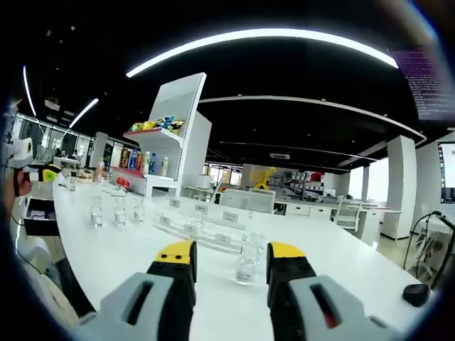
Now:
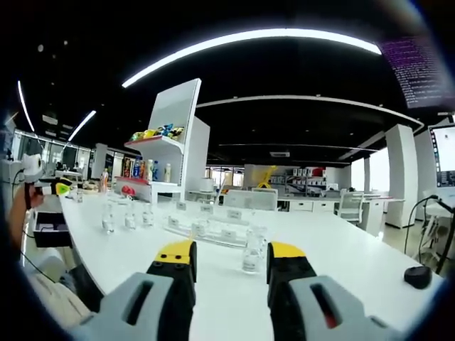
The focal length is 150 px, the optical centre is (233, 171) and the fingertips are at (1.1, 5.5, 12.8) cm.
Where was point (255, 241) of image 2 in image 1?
[251, 249]
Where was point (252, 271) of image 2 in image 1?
[247, 282]
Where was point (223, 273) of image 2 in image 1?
[217, 281]
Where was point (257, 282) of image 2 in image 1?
[251, 293]
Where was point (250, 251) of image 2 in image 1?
[245, 260]
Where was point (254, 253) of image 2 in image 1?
[249, 262]
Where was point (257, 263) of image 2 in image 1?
[252, 273]
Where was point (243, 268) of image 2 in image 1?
[237, 278]
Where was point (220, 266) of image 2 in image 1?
[212, 273]
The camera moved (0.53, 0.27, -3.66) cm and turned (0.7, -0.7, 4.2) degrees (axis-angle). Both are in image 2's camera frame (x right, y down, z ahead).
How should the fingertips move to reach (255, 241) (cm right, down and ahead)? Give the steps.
In image 1: (251, 249)
Lens distortion: too large to triangulate
Depth by eye ≈ 30.3 cm
Right of the camera ≈ 4.9 cm
Down from the camera ≈ 15.6 cm
Offset = (right, down, depth) − fingertips = (4.9, 15.6, 30.3) − (1.1, 5.5, 12.8) = (3.8, 10.1, 17.5) cm
If I closed now, would that point be between the fingertips? no
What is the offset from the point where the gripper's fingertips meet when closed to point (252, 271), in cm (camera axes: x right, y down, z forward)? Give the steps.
In image 1: (247, 282)
Lens distortion: too large to triangulate
Depth by eye ≈ 27.4 cm
Right of the camera ≈ 4.2 cm
Down from the camera ≈ 22.1 cm
Offset = (right, down, depth) − fingertips = (4.2, 22.1, 27.4) − (1.1, 5.5, 12.8) = (3.1, 16.6, 14.6) cm
If I closed now, would that point be between the fingertips? no
